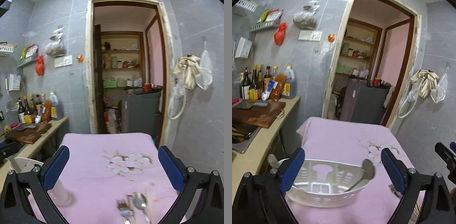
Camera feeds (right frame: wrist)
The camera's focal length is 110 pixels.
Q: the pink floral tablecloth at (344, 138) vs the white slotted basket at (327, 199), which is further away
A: My answer is the pink floral tablecloth.
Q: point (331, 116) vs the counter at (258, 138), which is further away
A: My answer is point (331, 116).
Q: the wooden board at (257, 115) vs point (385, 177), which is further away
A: My answer is the wooden board at (257, 115).
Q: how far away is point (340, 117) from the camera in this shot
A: Point (340, 117) sits about 1.935 meters away.
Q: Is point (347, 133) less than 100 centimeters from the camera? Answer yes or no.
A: yes
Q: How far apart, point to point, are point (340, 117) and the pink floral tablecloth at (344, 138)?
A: Roughly 1.459 meters.
